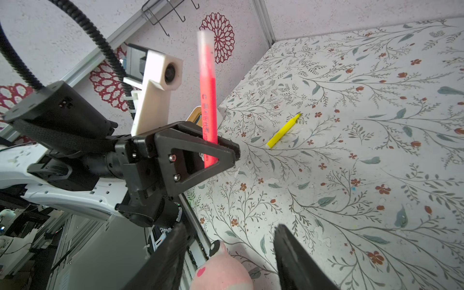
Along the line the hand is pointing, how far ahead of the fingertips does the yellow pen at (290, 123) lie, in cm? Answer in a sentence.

Counting only the direction the gripper points, the yellow pen at (290, 123) is ahead of the jaw tips by 32.9 cm.

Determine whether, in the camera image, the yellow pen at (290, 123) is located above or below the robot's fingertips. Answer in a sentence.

The yellow pen at (290, 123) appears above the robot's fingertips in the camera image.

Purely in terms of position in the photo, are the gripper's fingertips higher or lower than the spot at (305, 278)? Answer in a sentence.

In the photo, the gripper's fingertips appear higher than the spot at (305, 278).

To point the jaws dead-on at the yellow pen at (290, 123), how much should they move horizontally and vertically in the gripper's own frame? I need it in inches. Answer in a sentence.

In gripper coordinates, pointing the fingers straight at the yellow pen at (290, 123) calls for a shift of 6.3 in right and 2.5 in down.

